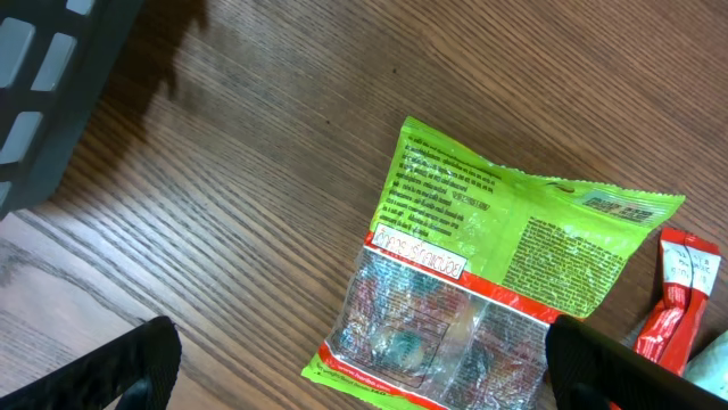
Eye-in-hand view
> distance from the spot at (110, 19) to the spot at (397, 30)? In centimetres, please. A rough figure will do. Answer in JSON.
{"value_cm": 15}
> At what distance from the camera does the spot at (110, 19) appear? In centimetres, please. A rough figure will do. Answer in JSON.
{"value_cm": 18}
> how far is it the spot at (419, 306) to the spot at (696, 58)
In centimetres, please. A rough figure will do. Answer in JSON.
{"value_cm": 20}
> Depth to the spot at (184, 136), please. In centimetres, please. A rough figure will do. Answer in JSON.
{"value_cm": 21}
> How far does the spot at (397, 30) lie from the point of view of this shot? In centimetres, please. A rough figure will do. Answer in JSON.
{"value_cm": 20}
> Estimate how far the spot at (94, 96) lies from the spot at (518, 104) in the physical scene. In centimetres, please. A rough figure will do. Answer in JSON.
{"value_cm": 23}
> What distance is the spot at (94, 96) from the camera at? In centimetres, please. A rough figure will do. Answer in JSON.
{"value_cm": 20}
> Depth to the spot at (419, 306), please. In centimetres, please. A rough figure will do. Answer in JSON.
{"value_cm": 20}
